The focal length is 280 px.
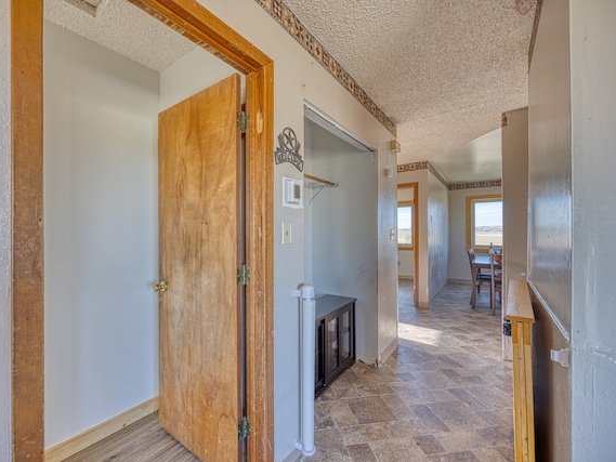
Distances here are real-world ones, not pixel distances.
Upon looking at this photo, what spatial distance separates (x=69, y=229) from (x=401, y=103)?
8.85 ft

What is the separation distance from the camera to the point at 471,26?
163cm

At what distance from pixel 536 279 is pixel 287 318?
1.30 meters

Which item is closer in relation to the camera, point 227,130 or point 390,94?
point 227,130

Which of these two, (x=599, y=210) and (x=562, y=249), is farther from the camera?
(x=562, y=249)

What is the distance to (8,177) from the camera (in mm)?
599

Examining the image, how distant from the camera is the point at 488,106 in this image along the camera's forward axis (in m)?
2.70

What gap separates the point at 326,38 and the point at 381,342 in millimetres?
2491

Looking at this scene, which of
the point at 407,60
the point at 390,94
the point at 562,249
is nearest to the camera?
the point at 562,249

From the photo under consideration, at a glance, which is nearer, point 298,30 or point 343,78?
point 298,30

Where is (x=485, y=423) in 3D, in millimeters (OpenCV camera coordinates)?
(1141, 1243, 1854)

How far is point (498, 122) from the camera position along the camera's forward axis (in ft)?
10.1

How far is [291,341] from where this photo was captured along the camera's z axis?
147 centimetres

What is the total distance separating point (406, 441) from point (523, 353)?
104 cm

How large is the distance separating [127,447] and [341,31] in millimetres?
2695

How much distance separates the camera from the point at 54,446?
1.44m

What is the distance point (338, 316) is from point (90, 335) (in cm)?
177

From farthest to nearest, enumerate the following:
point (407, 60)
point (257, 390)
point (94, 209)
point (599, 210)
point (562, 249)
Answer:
1. point (407, 60)
2. point (94, 209)
3. point (257, 390)
4. point (562, 249)
5. point (599, 210)

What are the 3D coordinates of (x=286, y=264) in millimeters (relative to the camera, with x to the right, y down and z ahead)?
(-115, 172, 1436)

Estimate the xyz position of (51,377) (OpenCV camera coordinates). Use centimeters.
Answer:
(-138, 78, 144)

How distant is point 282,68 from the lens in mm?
1398

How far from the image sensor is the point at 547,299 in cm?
114

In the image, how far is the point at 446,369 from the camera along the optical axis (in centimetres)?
258
